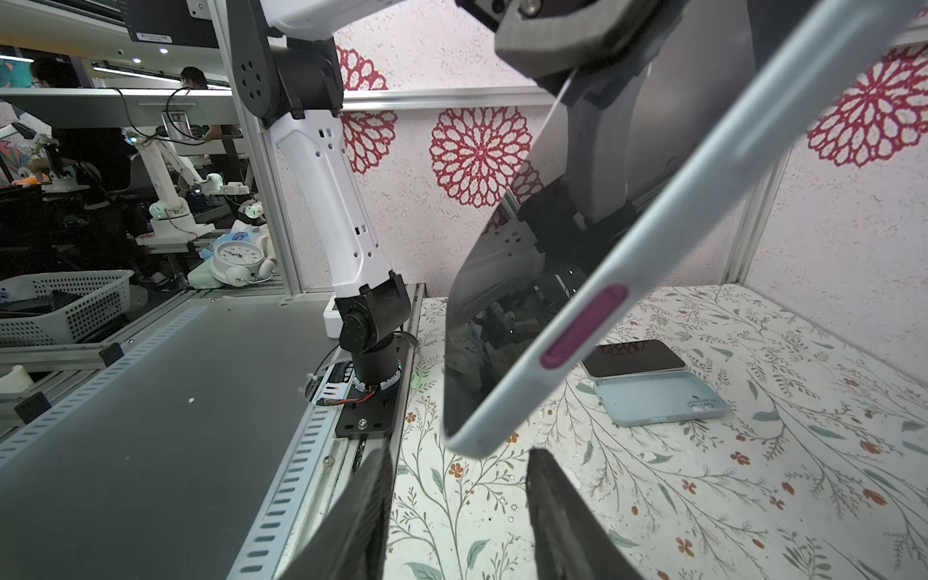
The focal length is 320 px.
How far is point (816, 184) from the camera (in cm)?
60.4
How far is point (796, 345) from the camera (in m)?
0.53
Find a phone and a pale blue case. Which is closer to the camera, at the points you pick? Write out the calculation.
Phone: at (639, 357), depth ≈ 50.1 cm
Pale blue case: at (655, 397), depth ≈ 43.6 cm
Depths: 43.6 < 50.1
Closer to the camera: pale blue case
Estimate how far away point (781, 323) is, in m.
0.58
